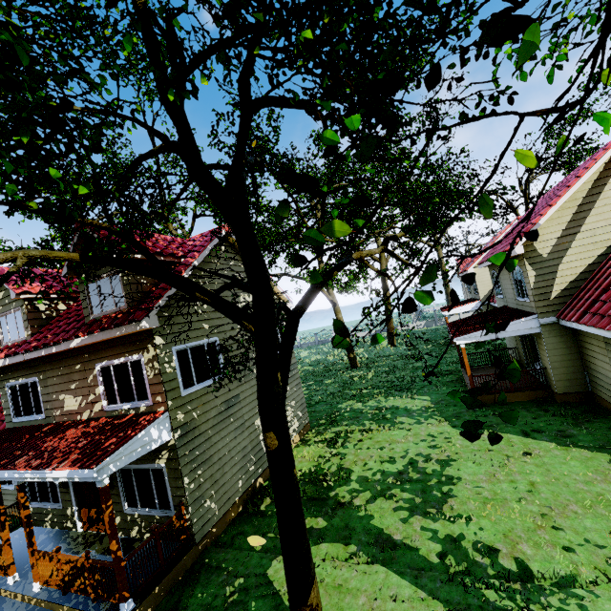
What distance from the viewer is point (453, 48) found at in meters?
4.59

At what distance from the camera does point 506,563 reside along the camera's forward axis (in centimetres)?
595

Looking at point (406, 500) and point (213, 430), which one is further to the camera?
point (213, 430)

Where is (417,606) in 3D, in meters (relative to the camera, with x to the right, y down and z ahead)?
(2.01, 5.40, 5.48)

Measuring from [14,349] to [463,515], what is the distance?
13985 mm

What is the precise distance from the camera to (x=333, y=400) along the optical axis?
18875 millimetres

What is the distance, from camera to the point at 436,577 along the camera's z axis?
234 inches

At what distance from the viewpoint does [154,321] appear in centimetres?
787

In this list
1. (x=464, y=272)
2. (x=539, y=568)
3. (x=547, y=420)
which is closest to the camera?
(x=539, y=568)

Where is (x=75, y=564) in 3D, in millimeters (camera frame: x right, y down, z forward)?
(-5202, 5873, 6922)

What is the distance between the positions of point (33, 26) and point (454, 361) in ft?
79.4

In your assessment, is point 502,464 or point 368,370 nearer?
point 502,464

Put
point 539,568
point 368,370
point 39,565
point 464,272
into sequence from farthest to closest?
1. point 464,272
2. point 368,370
3. point 39,565
4. point 539,568

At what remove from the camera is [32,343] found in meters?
9.58

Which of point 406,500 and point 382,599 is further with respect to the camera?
point 406,500

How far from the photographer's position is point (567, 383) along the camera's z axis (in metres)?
12.0

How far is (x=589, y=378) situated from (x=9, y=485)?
23976 mm

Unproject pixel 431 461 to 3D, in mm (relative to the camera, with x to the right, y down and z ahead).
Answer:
(4137, 5105, 9992)

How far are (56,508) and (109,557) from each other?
363cm

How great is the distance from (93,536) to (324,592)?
301 inches

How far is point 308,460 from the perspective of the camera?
11922 mm

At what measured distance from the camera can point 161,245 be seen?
969cm

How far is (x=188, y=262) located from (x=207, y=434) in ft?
17.4
